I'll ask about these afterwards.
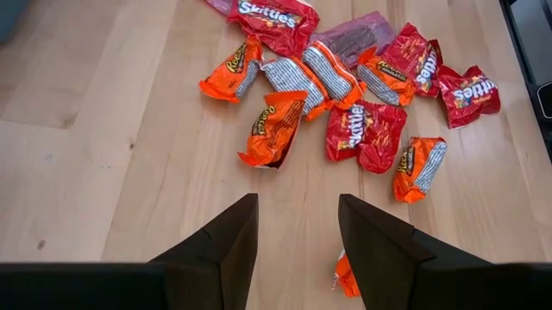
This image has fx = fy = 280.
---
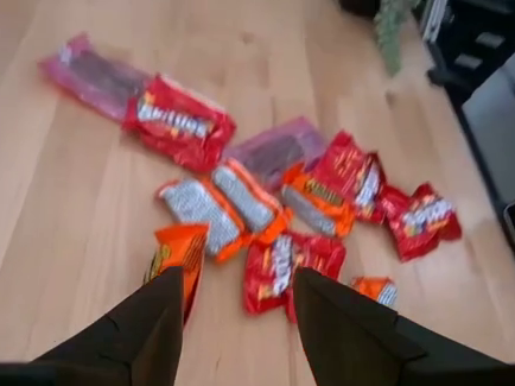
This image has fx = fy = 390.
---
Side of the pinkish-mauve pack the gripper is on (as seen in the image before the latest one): left
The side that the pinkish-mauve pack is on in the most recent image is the left.
